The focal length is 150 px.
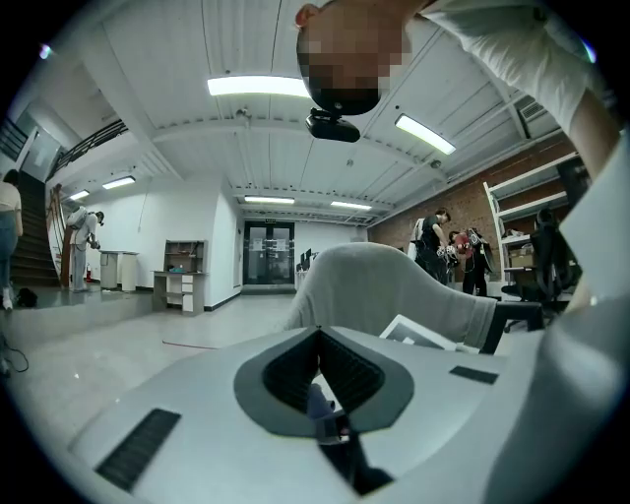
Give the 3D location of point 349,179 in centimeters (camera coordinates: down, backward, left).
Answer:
(-182.1, -349.0, -84.8)

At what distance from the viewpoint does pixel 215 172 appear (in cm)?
280.9

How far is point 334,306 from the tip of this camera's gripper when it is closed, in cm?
20.4

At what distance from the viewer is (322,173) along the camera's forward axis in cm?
327.7

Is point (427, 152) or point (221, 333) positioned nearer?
point (221, 333)

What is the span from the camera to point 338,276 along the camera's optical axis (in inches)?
13.05

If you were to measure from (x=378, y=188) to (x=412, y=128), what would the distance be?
2395mm

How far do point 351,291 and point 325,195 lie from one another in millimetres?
4283

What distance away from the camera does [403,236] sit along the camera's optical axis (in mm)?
4229

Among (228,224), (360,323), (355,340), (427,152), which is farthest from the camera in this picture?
(228,224)

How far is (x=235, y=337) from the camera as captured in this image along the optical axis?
1563 millimetres

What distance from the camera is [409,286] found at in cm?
33.5

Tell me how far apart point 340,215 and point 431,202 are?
9.165 feet

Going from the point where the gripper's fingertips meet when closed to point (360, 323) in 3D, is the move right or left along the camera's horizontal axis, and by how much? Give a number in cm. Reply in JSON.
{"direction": "right", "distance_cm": 9.2}

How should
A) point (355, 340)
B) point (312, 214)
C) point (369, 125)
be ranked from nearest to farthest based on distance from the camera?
point (355, 340)
point (369, 125)
point (312, 214)

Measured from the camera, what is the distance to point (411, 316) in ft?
1.028

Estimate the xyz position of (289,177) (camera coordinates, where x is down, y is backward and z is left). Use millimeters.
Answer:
(-1832, -3421, 659)

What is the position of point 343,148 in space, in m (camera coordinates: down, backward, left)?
(-1.960, -2.452, -0.503)

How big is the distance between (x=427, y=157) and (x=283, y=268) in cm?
481.8

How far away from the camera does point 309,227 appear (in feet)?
16.616

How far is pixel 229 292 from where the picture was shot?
3.636 metres

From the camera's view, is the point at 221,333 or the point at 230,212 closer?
the point at 221,333

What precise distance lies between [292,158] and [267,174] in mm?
845

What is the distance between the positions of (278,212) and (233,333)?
12.842 feet

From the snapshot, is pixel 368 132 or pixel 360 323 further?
pixel 368 132

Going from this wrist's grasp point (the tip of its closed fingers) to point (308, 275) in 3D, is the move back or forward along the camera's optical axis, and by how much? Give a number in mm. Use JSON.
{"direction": "forward", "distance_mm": 202}

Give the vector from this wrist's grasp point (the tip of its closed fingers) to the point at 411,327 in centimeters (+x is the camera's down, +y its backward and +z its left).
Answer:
(1.6, -0.2, -7.9)
